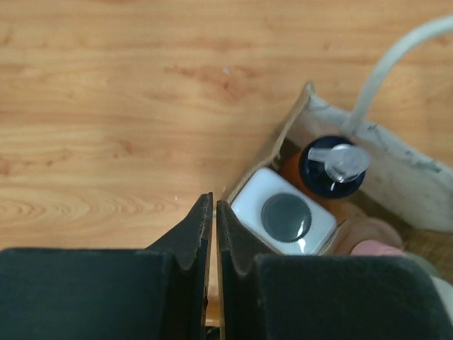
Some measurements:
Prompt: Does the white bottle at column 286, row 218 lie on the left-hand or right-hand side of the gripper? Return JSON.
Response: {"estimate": "right"}

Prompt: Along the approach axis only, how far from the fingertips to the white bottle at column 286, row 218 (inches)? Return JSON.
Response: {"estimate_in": 1.0}

